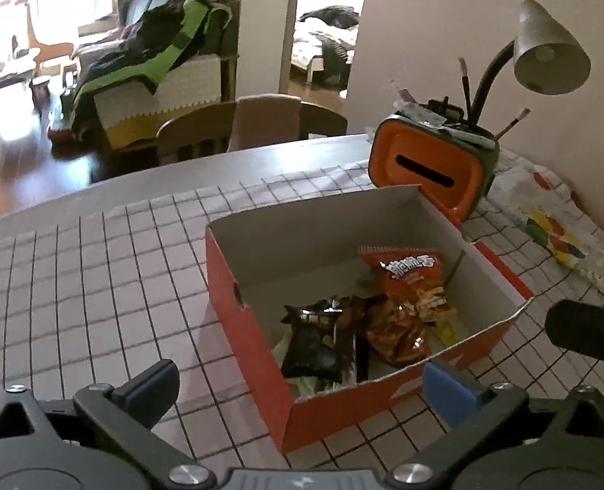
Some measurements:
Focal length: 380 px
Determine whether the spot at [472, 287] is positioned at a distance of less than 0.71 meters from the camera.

yes

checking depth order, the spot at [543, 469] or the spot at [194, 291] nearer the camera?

the spot at [543, 469]

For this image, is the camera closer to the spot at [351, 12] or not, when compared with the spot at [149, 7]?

no

